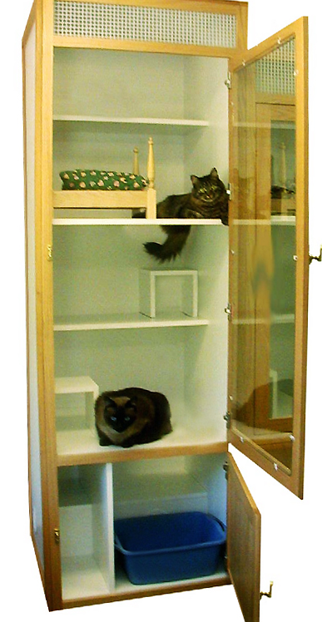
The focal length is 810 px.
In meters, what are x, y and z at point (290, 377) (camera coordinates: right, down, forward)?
(0.43, 0.22, 2.70)

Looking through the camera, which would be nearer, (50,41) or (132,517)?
(50,41)

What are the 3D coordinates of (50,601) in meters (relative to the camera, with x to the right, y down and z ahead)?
(-0.43, 1.12, 3.13)

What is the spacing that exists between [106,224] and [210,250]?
52 centimetres

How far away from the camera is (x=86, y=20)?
2981 millimetres

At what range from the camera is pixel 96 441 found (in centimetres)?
323

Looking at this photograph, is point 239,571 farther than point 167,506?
No

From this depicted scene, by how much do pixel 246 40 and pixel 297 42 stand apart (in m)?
0.74

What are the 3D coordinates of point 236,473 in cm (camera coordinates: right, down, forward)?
(29, 63, 314)

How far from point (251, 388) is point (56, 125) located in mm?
1326

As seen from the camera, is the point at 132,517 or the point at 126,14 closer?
the point at 126,14

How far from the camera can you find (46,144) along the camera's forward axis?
9.58ft

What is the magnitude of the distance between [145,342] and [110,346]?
0.16m

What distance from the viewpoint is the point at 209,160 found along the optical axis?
133 inches

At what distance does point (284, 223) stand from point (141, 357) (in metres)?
1.10

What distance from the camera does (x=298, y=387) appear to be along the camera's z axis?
2561 mm

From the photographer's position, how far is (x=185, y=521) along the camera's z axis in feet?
11.8

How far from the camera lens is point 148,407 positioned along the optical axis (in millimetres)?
3286

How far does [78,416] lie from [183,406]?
0.56 meters

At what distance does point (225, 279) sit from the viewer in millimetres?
3284

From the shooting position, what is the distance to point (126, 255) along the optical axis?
11.5 ft
